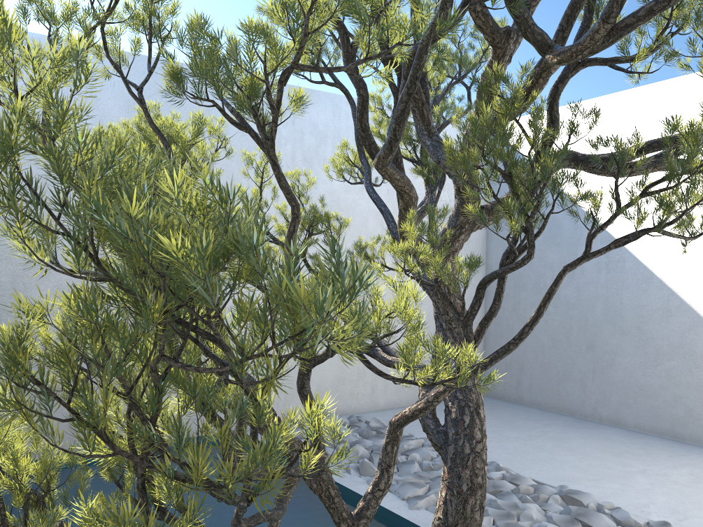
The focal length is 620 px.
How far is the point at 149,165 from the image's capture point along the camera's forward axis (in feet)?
2.40

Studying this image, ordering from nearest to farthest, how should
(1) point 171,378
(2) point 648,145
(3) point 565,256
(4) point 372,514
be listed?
1. (1) point 171,378
2. (2) point 648,145
3. (4) point 372,514
4. (3) point 565,256

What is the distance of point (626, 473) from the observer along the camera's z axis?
12.6 ft

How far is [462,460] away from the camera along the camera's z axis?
2038mm

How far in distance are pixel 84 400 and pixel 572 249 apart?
5370 mm

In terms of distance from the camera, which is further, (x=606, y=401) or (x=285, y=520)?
(x=606, y=401)

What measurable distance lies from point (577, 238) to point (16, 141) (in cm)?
540

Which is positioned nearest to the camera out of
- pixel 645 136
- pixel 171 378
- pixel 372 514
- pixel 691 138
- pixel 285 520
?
pixel 171 378

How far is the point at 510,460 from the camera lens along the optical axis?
4.08 m

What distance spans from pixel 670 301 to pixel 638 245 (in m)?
0.52

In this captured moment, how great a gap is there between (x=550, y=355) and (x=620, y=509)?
8.51 feet

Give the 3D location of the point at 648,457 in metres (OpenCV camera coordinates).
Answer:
(2.06, 1.34, 4.20)

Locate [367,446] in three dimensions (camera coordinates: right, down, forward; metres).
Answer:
(0.12, 1.32, 4.39)

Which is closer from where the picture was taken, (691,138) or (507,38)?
(691,138)

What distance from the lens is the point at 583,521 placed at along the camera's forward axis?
3.01 metres

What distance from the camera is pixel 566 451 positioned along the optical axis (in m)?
4.33

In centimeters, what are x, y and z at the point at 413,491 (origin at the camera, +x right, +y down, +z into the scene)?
(35, 128, 339)

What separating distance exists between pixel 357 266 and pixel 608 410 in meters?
5.25

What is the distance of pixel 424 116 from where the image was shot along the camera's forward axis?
203 cm

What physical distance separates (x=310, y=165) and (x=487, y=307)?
2.40m

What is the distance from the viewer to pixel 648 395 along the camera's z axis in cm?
485

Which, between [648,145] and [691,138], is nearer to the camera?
[691,138]

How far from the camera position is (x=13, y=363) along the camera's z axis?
56 centimetres
